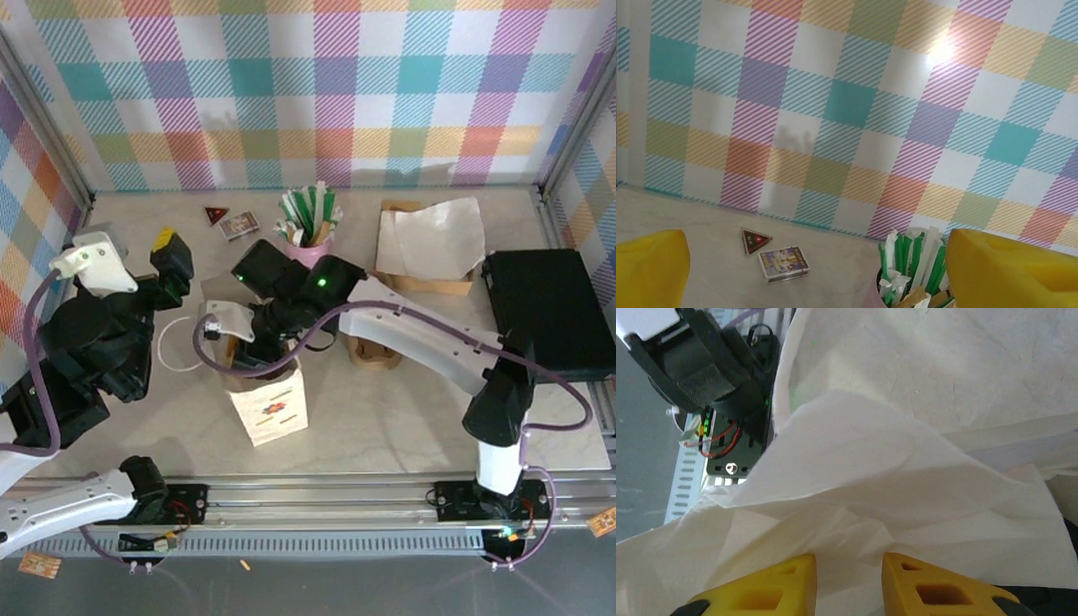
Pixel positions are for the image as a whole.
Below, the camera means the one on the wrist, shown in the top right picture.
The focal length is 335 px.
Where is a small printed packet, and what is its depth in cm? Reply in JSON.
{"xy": [782, 263], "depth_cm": 62.4}
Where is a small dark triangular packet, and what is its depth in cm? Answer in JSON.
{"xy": [755, 238], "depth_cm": 67.7}
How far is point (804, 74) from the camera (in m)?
0.637
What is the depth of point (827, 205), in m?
0.761
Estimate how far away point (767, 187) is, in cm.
74.5
